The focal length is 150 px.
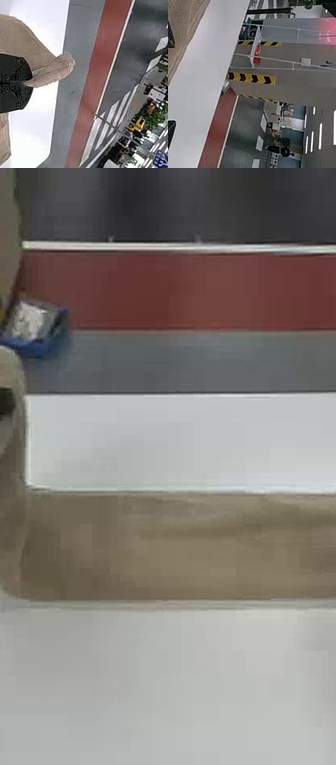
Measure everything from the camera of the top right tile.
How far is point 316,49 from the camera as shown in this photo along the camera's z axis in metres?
2.29

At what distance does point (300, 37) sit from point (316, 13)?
8214 millimetres

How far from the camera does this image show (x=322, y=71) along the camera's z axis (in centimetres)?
200.2

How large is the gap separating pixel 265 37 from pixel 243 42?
0.37 meters

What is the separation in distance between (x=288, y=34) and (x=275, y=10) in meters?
0.48

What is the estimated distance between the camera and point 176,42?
265 millimetres

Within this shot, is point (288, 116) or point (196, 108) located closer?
point (196, 108)

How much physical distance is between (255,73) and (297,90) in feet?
2.09

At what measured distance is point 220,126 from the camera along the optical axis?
2642 mm

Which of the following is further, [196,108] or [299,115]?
[299,115]

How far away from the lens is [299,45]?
2379 mm

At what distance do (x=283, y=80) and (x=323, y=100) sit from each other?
2.375 ft

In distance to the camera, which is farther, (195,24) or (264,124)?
(264,124)

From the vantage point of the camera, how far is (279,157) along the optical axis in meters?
13.15

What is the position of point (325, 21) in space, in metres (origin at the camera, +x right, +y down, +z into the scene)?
(1.148, -0.986, 2.515)

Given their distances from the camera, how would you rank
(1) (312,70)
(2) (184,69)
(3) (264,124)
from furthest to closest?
(3) (264,124)
(1) (312,70)
(2) (184,69)

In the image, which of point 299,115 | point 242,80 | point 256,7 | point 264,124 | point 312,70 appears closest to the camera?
point 312,70

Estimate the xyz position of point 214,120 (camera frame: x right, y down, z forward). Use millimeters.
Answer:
(-599, 573, 2363)

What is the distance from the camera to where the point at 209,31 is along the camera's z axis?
0.40 meters

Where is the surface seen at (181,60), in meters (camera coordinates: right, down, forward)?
(-0.146, -0.048, 0.296)

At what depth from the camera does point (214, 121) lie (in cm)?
237.2

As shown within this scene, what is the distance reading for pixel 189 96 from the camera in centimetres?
34.6

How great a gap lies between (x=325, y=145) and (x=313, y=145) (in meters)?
2.48
